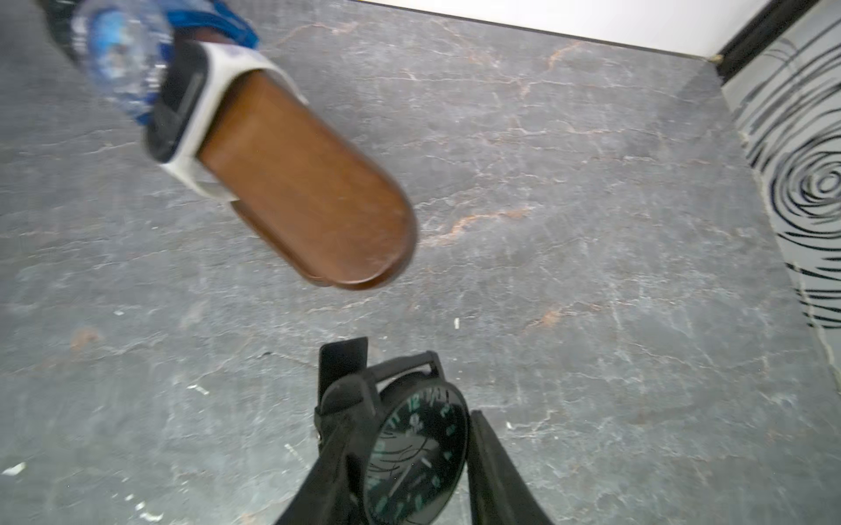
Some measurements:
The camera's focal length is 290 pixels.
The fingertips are 6 inches off the floor.
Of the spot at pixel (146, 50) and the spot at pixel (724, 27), the spot at pixel (146, 50) is higher.
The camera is 10 inches above the floor.
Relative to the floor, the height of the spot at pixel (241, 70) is 6 inches.
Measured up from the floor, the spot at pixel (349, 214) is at 6 inches.
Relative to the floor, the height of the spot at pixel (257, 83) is 6 inches.
